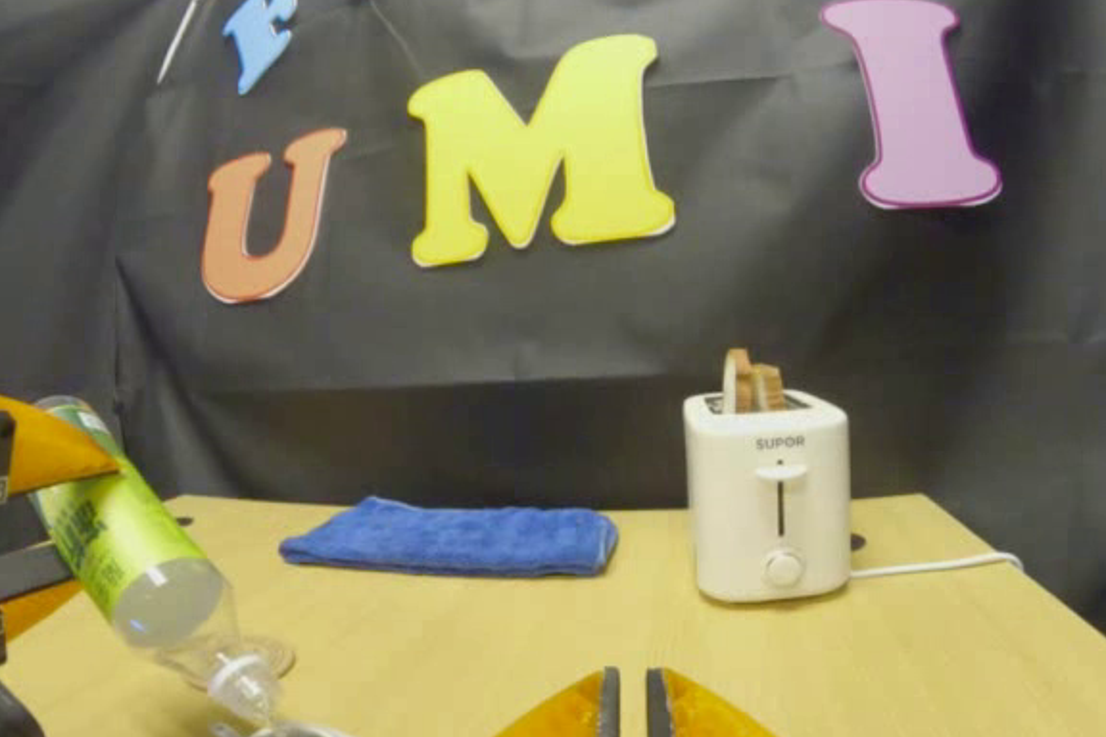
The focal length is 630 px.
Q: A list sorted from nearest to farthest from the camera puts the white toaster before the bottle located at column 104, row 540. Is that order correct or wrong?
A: Wrong
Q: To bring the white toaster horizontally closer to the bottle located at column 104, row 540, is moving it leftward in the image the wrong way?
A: No
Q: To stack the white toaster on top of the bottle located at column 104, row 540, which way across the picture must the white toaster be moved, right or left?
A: Left
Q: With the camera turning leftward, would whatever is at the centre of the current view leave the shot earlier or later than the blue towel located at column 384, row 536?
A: Earlier
